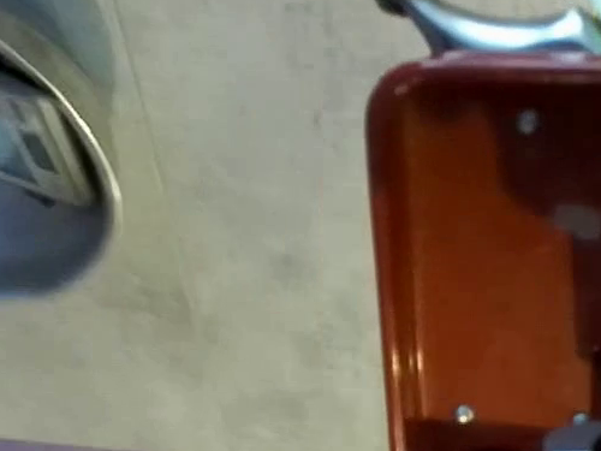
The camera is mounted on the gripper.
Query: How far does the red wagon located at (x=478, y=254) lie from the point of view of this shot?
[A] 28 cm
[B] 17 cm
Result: B
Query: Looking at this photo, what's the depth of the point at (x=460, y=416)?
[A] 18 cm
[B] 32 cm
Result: A
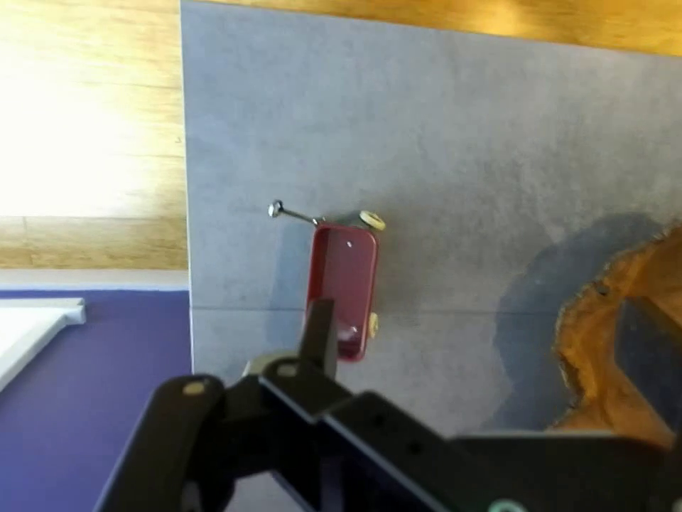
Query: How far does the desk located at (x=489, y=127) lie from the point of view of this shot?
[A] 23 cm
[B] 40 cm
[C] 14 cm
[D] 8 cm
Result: B
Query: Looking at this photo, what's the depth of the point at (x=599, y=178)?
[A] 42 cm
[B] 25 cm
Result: A
